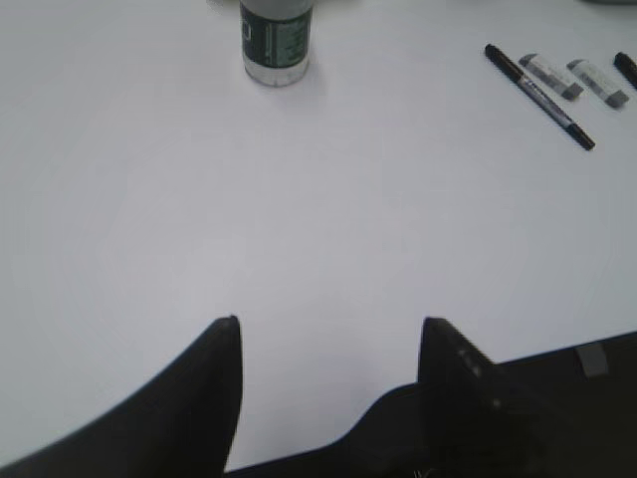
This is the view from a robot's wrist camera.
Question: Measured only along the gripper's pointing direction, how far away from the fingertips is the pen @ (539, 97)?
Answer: approx. 37.0 centimeters

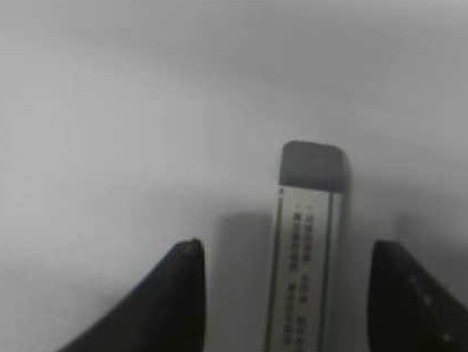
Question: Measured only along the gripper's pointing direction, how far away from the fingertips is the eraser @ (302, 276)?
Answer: approx. 0.6 centimeters

